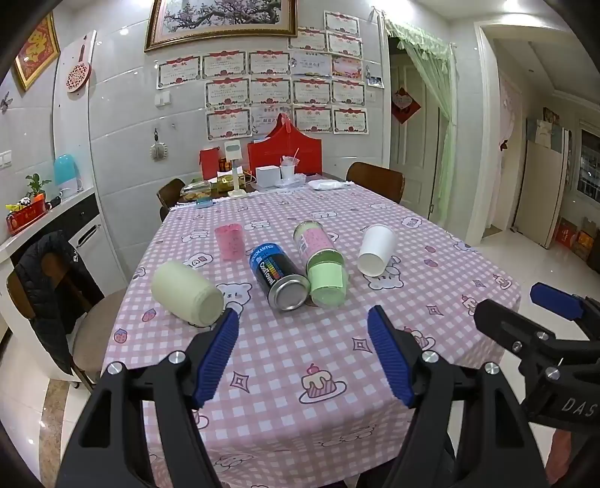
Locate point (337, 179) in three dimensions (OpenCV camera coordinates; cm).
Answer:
(18.4, -37.9, 117.0)

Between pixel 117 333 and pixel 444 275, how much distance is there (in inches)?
24.05

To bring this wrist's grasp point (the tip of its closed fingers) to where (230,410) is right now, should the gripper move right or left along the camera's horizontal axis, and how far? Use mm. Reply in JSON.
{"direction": "left", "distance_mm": 78}

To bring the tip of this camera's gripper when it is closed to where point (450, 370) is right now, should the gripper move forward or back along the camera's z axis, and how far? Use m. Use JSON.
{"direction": "back", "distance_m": 0.067}

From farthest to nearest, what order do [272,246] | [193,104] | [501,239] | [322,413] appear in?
[501,239]
[193,104]
[272,246]
[322,413]

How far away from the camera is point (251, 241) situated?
553 millimetres

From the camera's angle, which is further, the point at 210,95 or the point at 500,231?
the point at 500,231

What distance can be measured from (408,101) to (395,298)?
2.52 m

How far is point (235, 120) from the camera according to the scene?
1203mm

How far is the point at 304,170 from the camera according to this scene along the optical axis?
4.224 feet

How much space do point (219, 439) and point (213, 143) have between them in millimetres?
1429

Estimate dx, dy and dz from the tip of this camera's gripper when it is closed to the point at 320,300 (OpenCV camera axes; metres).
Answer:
(0.027, 0.039, 0.206)

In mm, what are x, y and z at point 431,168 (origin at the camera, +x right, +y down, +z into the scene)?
(1384, -885, 2096)

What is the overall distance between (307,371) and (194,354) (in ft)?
0.68

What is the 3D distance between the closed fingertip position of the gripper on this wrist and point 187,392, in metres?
0.08

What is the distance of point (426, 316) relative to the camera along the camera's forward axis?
31.4cm

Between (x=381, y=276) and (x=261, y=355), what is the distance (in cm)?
26.1

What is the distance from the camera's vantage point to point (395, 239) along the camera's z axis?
43.7 centimetres

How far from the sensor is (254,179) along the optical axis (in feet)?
4.03

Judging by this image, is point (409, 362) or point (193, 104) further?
point (193, 104)

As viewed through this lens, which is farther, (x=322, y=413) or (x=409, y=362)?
(x=322, y=413)

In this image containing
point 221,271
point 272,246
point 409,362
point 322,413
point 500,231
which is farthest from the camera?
point 500,231

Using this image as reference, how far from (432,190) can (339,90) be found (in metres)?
1.53

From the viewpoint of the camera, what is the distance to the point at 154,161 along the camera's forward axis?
113.3 cm

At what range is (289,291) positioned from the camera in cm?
31.8

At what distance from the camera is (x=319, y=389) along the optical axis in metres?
0.23

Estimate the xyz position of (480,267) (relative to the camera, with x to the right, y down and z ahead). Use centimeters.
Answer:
(41.1, 3.8, 41.5)
